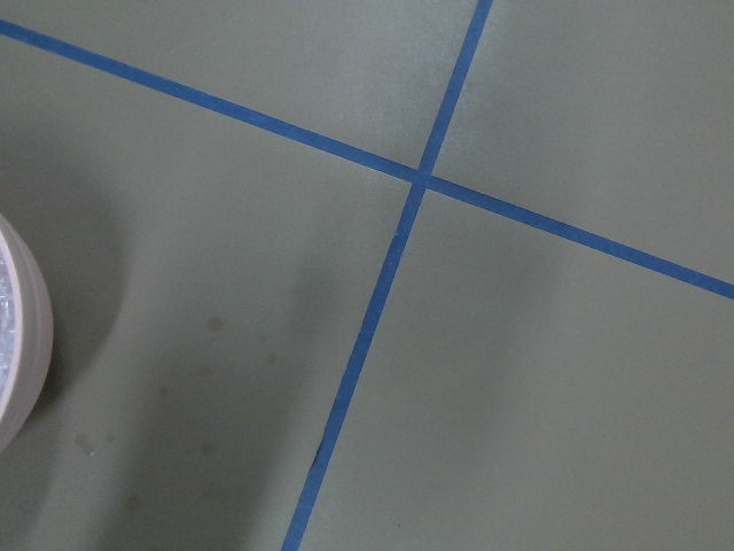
| pixel (93, 31) distance to camera | 14.4 inches. |
| depth at pixel (268, 454) | 13.3 inches. |
| depth to pixel (185, 514) | 13.0 inches. |
| camera-to-pixel (251, 307) distance | 13.8 inches. |
| estimated 3D distance, pixel (311, 109) to pixel (119, 515) | 11.4 inches. |
| sensor-to-pixel (270, 325) distance | 13.7 inches. |
| estimated 3D distance, pixel (270, 325) to pixel (251, 307) | 0.7 inches. |
| depth at pixel (119, 515) | 12.9 inches. |
